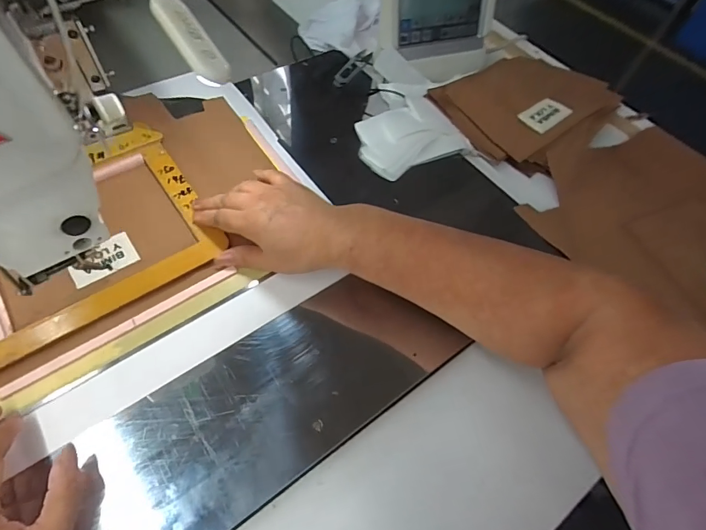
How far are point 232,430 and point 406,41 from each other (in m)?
0.52

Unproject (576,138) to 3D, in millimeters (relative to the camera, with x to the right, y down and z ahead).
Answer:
(278, -157, 508)

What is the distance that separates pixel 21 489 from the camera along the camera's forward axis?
329 millimetres

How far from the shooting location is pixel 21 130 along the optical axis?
219 mm

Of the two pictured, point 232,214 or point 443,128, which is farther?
point 443,128

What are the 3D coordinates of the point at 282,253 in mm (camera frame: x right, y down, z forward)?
(-64, -10, 368)

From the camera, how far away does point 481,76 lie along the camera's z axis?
1.916 ft

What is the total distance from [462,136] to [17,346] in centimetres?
52.0

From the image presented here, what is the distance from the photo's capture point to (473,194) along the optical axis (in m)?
0.52

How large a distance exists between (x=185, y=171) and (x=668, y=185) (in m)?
0.59

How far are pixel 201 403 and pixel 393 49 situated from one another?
0.49 meters

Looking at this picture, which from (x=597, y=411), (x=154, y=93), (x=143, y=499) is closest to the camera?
(x=597, y=411)

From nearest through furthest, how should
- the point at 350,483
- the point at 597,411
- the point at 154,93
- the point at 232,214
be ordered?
the point at 597,411 < the point at 350,483 < the point at 232,214 < the point at 154,93

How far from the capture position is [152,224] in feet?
1.38

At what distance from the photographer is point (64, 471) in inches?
11.19

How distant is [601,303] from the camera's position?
278 mm

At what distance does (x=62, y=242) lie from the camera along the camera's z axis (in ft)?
0.96

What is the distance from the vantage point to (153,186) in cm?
44.5

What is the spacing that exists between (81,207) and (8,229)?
0.138ft

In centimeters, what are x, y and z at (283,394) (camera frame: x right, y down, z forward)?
(-5.9, 11.0, 34.7)

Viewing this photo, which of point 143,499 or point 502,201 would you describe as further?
point 502,201

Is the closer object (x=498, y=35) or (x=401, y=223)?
(x=401, y=223)

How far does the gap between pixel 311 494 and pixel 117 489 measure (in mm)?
145
